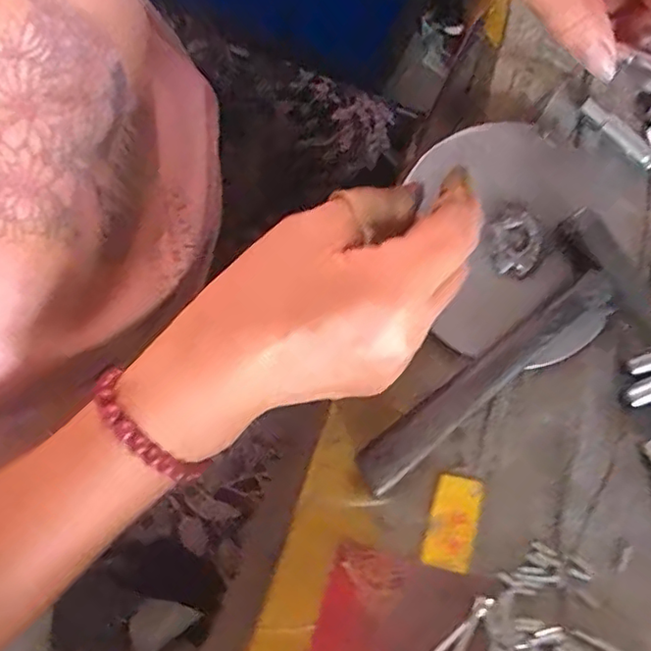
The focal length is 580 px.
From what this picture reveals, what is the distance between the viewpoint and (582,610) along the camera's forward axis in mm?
299

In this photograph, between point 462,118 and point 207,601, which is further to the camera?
point 207,601

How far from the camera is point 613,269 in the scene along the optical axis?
0.994 ft

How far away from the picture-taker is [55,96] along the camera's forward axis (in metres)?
0.257

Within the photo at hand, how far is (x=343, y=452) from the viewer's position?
0.933 feet

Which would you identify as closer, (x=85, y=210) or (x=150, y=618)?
(x=85, y=210)

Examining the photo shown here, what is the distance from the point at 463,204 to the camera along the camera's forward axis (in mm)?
246

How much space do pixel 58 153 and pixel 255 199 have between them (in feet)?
0.737

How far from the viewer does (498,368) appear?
0.972 ft

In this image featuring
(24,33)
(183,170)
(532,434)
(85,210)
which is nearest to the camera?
(24,33)

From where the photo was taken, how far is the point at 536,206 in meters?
0.308

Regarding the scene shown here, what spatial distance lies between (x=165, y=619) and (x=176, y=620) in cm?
1.5

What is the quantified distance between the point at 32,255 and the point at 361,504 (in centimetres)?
18.7

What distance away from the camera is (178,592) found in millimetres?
394

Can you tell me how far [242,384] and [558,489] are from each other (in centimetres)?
18.3

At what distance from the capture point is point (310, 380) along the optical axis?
0.236 m

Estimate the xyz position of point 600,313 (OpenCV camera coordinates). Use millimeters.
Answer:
(144, -6, 305)

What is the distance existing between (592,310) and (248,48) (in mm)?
345

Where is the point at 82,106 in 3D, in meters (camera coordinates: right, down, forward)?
(-0.111, -0.101, 0.269)

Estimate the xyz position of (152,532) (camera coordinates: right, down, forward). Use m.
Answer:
(-0.114, 0.137, 0.383)

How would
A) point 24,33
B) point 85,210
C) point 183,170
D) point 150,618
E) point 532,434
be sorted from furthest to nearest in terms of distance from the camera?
point 150,618, point 183,170, point 532,434, point 85,210, point 24,33

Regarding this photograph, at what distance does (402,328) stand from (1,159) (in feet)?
0.576
